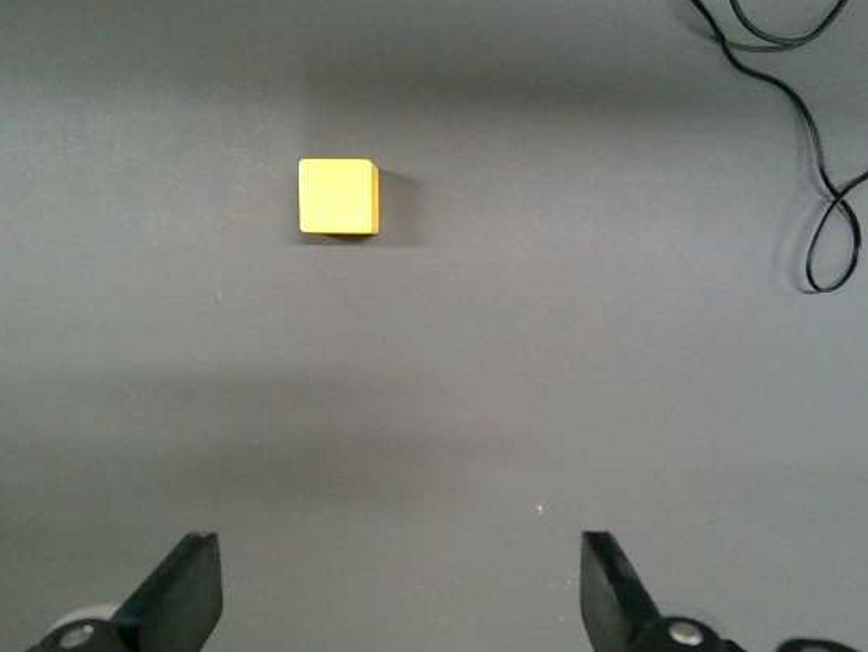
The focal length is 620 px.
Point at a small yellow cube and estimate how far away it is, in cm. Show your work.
Location: (337, 190)
Edge pixels: (299, 197), (377, 197)
Size in pixels = 377 − 299 = 78 px
Real size ≈ 5.3 cm
Depth = focal length × real size ÷ size in pixels = 620 × 5.3 ÷ 78 = 42.1 cm
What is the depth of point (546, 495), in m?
0.51
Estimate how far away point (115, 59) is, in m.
0.46
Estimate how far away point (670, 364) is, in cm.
48.6
